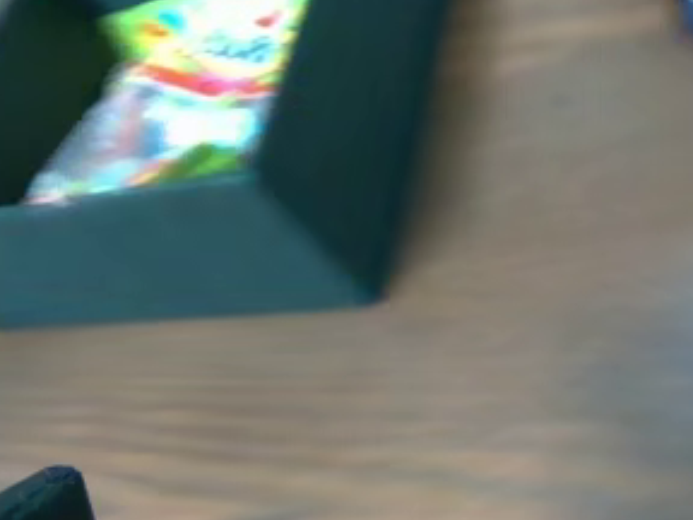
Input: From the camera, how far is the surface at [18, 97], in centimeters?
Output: Somewhere near 38.8 centimeters.
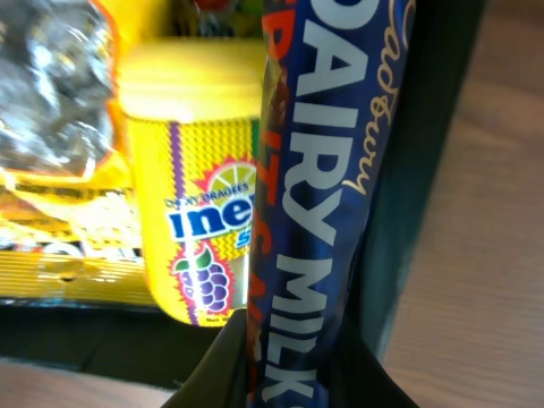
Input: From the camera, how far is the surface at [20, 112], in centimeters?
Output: Somewhere near 13.2 centimeters.
